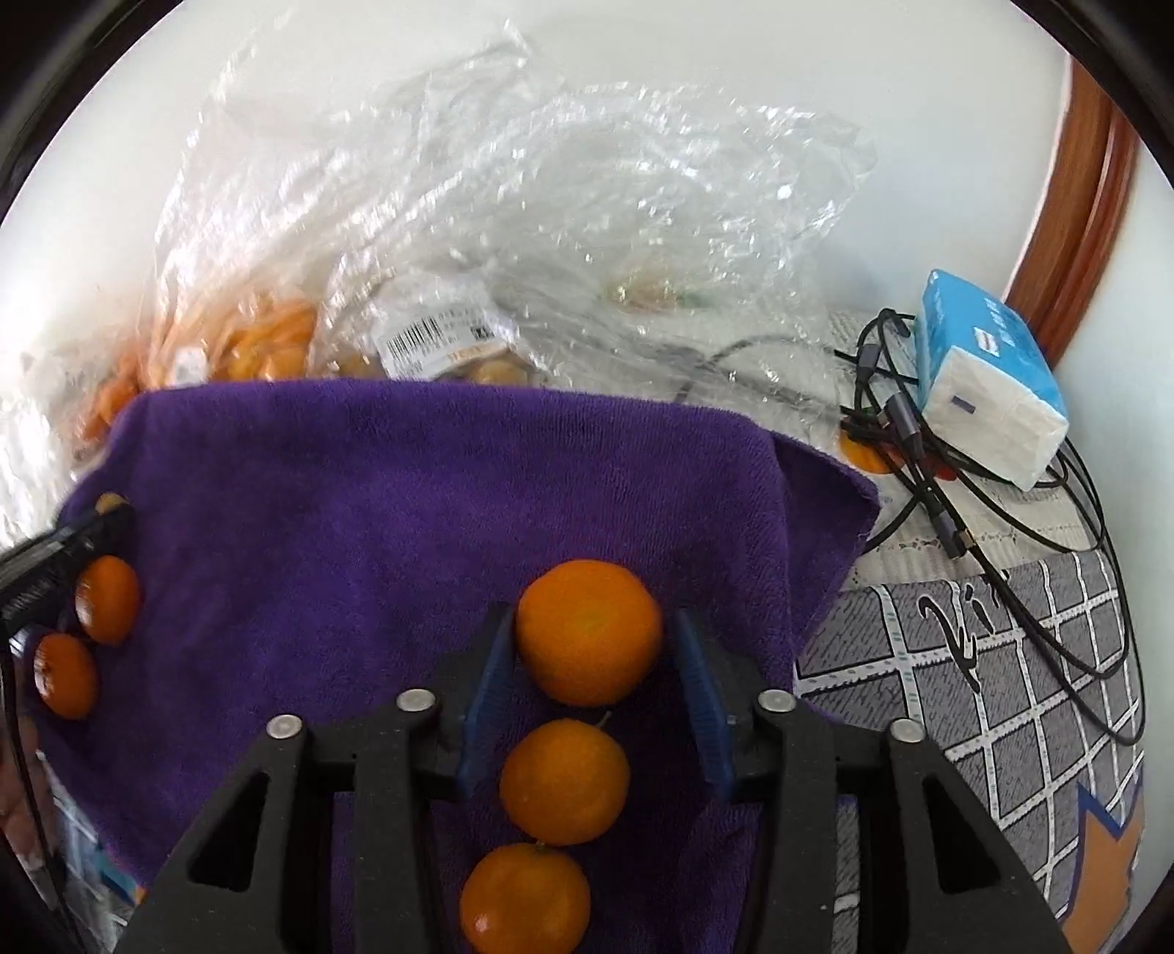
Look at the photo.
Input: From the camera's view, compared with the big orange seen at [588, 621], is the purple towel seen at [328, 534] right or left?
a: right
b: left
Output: b
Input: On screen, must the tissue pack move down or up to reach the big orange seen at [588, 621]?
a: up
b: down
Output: b
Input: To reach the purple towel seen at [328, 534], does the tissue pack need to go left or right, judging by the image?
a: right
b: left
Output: b
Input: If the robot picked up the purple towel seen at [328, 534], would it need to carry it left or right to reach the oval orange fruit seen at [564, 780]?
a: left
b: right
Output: b
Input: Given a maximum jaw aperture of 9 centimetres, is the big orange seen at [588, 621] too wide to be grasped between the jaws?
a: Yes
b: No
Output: b
